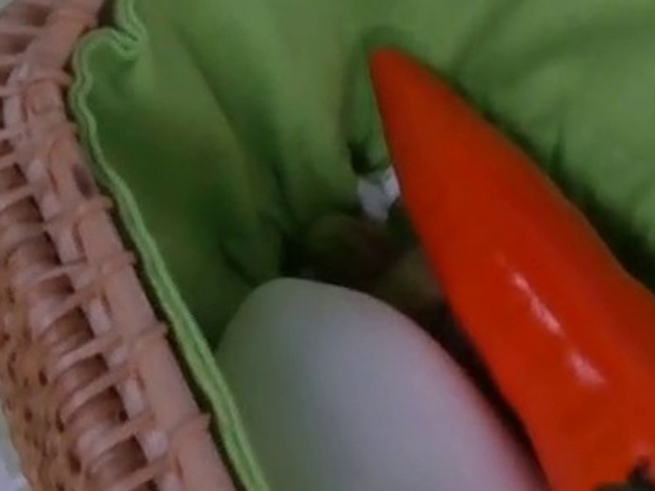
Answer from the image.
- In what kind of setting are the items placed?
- Inside a cloth-lined woven basket
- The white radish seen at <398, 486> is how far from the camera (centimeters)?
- That's 24.7 centimetres.
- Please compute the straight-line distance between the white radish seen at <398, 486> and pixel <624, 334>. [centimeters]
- My estimate is 4.9 centimetres.
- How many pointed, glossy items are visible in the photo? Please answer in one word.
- One
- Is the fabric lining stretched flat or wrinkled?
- The fabric lining is wrinkled.
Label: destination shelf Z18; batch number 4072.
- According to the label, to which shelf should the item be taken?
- The item should be taken to shelf Z18.
